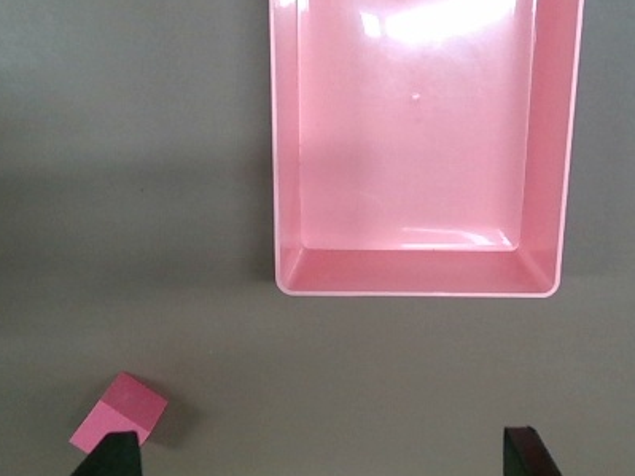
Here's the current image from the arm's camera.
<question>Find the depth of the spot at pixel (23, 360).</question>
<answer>0.685 m from the camera.</answer>
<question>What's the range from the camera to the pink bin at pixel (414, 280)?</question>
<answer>Approximately 0.545 m.</answer>
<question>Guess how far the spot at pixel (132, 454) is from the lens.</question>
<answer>I'd say 0.149 m.</answer>
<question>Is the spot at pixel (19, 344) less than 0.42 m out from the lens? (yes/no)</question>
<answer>No.</answer>
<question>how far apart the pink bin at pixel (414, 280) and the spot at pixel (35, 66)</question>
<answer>My estimate is 0.409 m.</answer>
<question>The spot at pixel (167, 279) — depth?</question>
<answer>The depth is 0.645 m.</answer>
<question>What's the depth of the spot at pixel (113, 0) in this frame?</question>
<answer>About 0.570 m from the camera.</answer>
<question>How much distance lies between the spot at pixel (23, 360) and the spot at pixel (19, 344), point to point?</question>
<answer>0.019 m or so.</answer>
